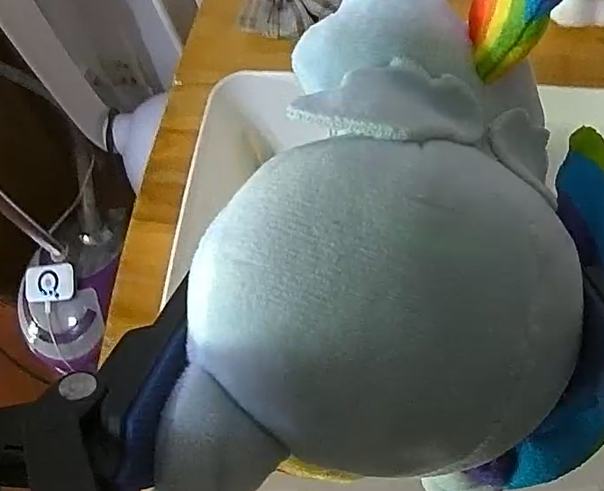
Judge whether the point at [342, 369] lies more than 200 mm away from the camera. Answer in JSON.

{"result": false}

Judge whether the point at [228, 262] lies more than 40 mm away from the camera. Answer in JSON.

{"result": true}

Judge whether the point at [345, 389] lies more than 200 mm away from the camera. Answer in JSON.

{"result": false}

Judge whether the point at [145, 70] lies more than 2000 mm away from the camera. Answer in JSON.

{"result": false}

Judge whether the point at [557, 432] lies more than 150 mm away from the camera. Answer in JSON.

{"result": false}

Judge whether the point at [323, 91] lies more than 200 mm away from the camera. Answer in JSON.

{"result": false}

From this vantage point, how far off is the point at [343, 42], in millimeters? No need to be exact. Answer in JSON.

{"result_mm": 105}

